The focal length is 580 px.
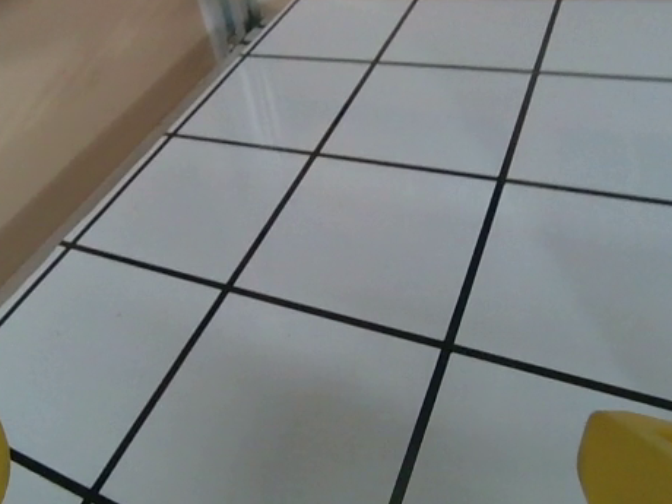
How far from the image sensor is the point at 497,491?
18.8 centimetres

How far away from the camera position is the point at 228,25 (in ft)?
1.591

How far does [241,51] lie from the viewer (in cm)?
42.3

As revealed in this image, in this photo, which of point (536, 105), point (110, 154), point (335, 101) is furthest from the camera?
point (110, 154)

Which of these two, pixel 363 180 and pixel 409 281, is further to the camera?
pixel 363 180

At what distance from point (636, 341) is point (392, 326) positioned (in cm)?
8.7

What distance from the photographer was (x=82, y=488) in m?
0.202

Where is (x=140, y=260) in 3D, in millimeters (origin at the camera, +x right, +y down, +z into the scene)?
(-97, 4, 280)

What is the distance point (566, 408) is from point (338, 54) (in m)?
0.279

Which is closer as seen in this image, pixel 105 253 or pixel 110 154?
pixel 105 253

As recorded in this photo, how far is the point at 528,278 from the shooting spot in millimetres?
244

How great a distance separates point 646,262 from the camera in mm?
242

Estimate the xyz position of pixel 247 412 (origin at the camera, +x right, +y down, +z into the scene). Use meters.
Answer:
(-0.033, 0.060, 0.216)

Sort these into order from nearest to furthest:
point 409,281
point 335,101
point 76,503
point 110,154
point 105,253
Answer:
point 76,503 → point 409,281 → point 105,253 → point 335,101 → point 110,154

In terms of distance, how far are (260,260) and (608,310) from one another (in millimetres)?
145

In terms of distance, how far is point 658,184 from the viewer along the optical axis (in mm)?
270

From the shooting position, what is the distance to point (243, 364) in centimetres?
23.1

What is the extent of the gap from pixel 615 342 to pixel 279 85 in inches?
10.05

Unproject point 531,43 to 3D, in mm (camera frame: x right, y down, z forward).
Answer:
(122, -131, 369)

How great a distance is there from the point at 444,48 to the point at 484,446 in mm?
269

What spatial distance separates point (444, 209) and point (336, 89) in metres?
0.130

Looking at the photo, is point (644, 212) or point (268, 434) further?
point (644, 212)

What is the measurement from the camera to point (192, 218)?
0.297m
